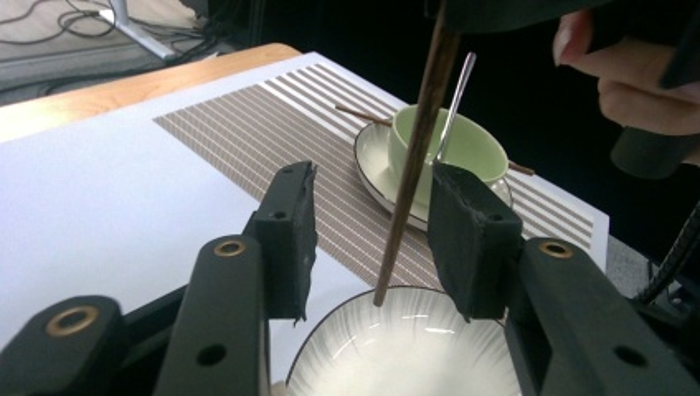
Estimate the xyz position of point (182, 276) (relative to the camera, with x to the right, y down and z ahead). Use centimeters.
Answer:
(-12.0, 5.7, 25.6)

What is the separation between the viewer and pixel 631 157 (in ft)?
0.532

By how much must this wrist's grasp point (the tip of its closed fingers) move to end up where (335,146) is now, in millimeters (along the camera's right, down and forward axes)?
(-21, -56, 313)

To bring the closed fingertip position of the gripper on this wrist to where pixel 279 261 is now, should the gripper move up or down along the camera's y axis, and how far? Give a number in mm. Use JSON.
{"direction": "down", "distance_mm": 19}

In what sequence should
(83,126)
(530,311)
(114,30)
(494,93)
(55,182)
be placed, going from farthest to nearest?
(114,30) > (494,93) > (83,126) > (55,182) > (530,311)

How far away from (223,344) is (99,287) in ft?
0.782

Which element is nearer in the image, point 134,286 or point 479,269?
point 479,269

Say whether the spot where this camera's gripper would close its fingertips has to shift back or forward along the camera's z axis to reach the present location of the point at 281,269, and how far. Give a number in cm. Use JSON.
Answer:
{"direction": "back", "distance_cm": 2.6}

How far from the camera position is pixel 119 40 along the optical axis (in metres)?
1.677

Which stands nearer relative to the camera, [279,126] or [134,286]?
[134,286]

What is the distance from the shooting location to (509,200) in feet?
1.257

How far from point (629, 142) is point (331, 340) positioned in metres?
0.190

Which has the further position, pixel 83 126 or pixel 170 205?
pixel 83 126

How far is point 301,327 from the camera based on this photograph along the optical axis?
25.3 centimetres

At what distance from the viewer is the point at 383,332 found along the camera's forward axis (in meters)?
0.248

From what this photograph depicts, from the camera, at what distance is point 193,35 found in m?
1.911

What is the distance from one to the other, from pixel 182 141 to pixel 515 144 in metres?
1.184

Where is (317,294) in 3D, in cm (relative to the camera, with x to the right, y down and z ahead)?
(-2.4, 7.4, 27.5)

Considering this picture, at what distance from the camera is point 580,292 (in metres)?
0.060

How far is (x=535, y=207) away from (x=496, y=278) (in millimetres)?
408

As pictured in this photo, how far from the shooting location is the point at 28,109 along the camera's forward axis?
0.357 meters

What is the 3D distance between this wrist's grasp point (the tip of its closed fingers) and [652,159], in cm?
13.9

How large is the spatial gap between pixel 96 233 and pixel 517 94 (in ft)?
4.057

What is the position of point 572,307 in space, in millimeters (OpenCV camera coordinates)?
(36, 18, 57)

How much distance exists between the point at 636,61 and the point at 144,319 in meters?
0.190

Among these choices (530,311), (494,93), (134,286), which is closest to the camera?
(530,311)

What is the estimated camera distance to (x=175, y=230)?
0.926ft
